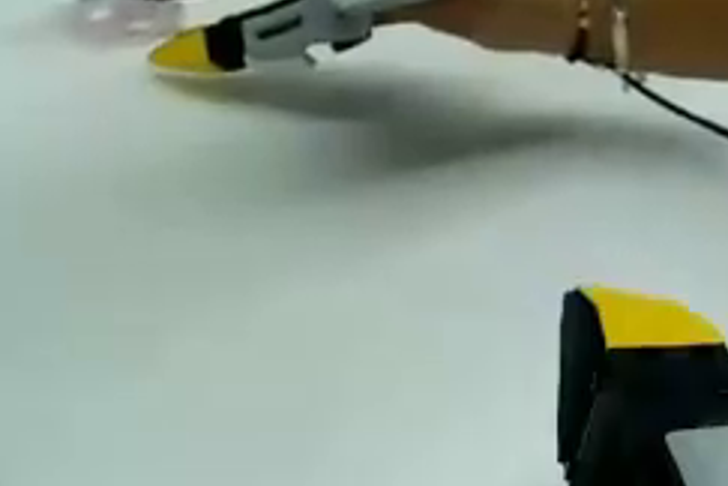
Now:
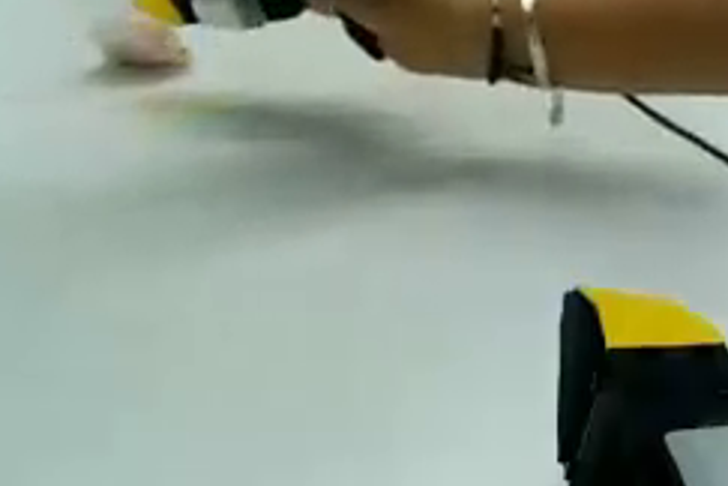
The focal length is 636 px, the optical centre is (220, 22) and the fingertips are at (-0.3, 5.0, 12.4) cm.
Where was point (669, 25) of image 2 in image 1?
[693, 13]
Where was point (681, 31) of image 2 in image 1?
[705, 20]
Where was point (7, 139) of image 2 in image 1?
[9, 105]
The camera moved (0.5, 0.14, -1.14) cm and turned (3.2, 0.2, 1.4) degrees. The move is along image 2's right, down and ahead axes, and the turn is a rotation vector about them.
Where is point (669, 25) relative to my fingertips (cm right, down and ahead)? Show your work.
Match in image 1: (693, 13)
Lens distortion: too large to triangulate
Estimated depth ≈ 24.0 cm
Right of the camera ≈ 20.7 cm
Down from the camera ≈ 0.1 cm
From the fingertips = (right, down, depth) - fingertips = (20.7, 0.1, 24.0) - (-0.3, 5.0, 12.4) = (21.0, -4.9, 11.6) cm
Would the fingertips close on that exact spot? no
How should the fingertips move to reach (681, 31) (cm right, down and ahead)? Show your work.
Match in image 1: (705, 20)
Lens distortion: too large to triangulate
Estimated depth ≈ 23.5 cm
Right of the camera ≈ 21.1 cm
Down from the camera ≈ 0.4 cm
From the fingertips = (right, down, depth) - fingertips = (21.1, 0.4, 23.5) - (-0.3, 5.0, 12.4) = (21.4, -4.6, 11.1) cm
Would the fingertips close on that exact spot? no
